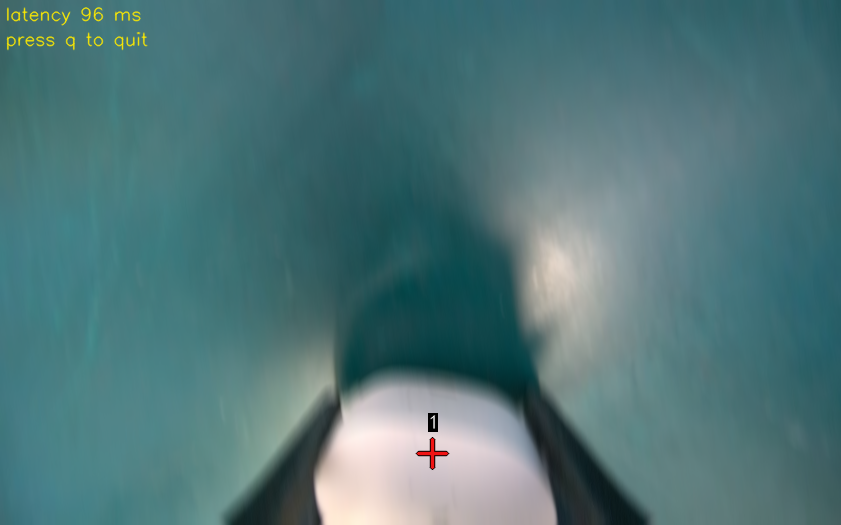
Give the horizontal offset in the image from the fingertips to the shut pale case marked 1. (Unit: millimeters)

right: 3 mm

